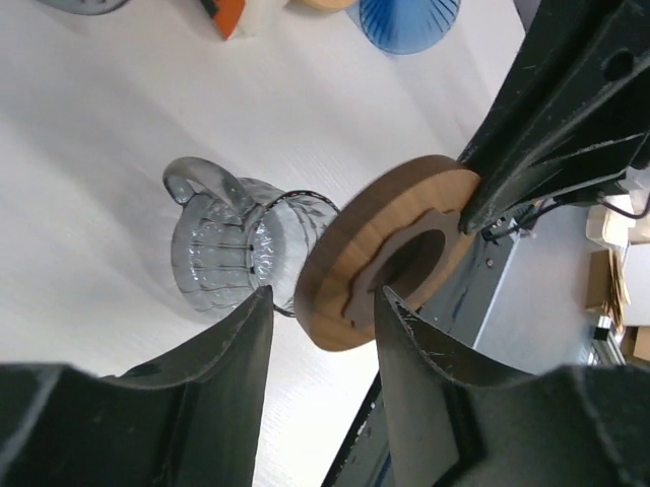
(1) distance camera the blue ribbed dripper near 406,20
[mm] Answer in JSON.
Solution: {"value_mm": 417}
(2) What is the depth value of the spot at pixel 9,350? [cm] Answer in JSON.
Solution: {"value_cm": 22.5}
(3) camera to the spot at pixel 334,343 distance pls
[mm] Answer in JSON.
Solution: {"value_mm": 185}
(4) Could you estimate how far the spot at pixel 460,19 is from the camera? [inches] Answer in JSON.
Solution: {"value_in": 19.9}
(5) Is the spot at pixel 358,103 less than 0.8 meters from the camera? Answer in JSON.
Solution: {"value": true}
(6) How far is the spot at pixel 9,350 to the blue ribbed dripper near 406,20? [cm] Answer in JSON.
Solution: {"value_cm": 44.4}
